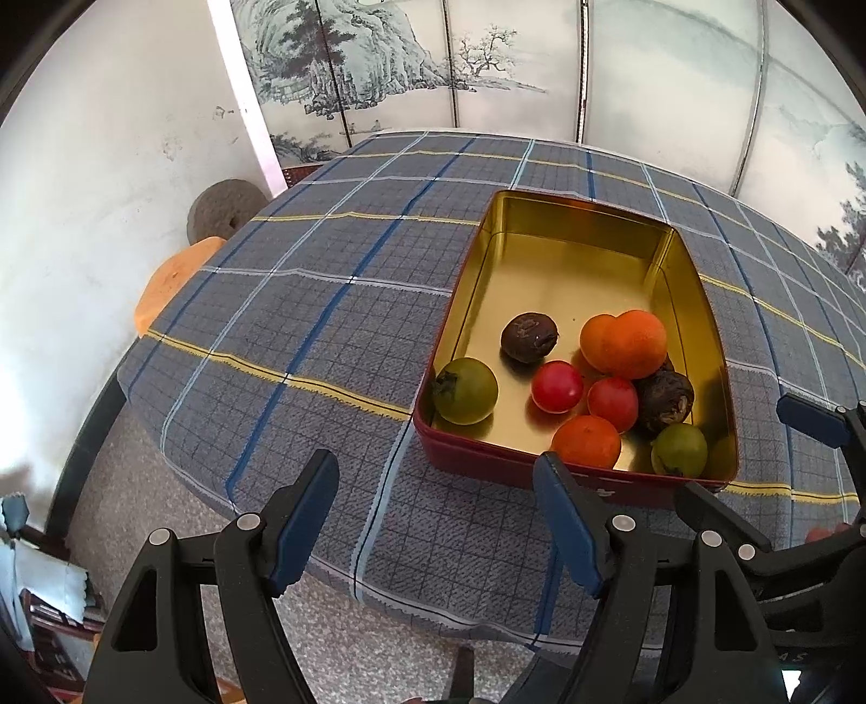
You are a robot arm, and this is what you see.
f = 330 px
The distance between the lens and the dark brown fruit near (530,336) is 19.7 cm.
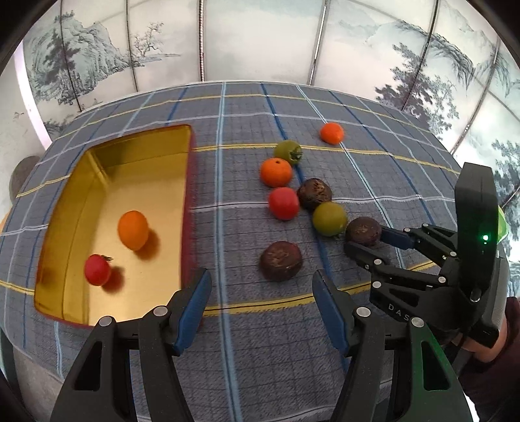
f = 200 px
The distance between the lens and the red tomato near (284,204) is 19.4 cm.
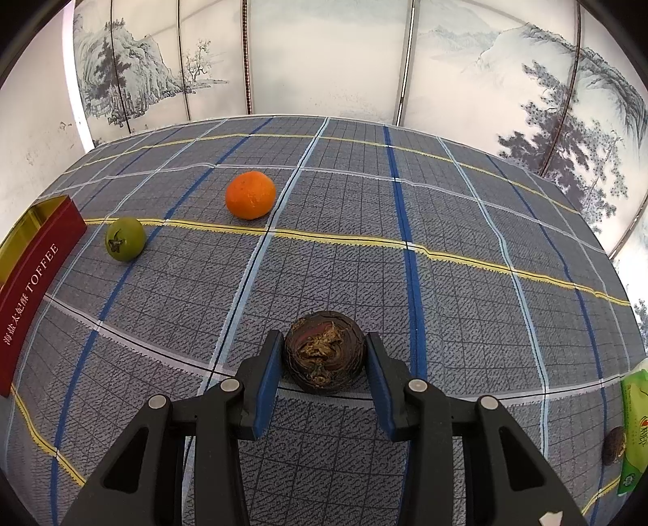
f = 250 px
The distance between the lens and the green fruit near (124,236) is 14.3 cm.
